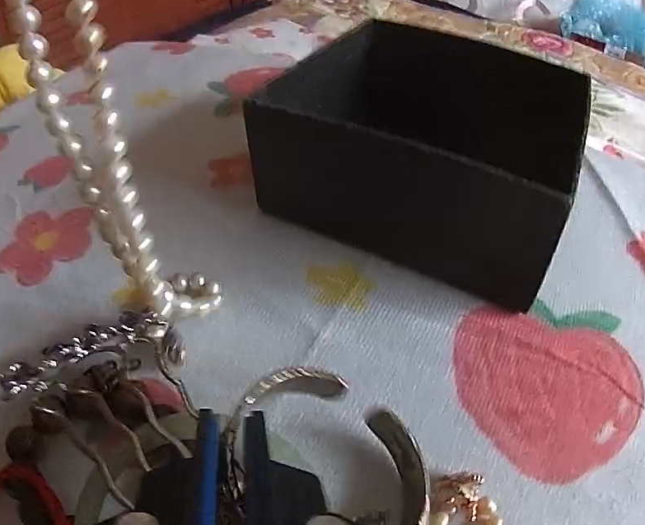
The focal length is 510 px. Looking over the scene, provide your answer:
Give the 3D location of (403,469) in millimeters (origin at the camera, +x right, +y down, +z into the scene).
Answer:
(25, 60, 140)

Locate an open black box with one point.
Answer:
[413, 157]

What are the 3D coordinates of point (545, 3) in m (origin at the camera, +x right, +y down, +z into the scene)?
(0.904, -0.997, 1.653)

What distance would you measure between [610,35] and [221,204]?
1880 millimetres

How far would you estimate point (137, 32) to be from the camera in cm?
99.1

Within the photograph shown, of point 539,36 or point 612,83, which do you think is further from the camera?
point 539,36

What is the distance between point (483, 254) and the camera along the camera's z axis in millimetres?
177

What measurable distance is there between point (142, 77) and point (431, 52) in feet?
0.713

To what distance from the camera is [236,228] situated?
0.220 meters

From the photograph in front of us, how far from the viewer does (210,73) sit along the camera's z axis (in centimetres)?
34.7

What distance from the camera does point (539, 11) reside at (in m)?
1.684

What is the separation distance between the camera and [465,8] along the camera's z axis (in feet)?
5.992

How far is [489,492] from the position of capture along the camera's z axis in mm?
137

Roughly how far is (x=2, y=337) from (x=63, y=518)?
10.4cm

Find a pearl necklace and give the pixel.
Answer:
(86, 9)

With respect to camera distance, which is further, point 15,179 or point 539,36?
point 539,36

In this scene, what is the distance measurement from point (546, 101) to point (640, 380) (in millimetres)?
145

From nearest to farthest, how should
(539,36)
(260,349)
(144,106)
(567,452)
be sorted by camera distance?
(567,452) < (260,349) < (144,106) < (539,36)

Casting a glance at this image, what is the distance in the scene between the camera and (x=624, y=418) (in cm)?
15.3
